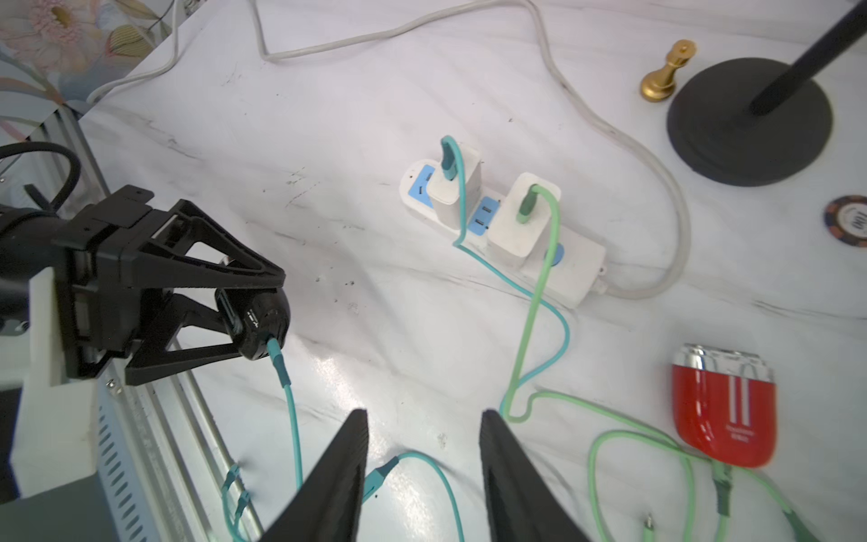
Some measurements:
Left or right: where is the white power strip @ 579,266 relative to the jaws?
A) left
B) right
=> B
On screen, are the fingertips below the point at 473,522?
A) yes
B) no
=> B
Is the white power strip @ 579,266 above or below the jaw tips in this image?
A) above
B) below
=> A
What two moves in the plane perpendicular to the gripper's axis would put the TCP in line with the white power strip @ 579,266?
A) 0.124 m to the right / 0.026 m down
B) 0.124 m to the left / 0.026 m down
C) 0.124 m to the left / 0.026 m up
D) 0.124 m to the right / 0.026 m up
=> A
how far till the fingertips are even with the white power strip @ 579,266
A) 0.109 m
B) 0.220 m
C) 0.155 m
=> C
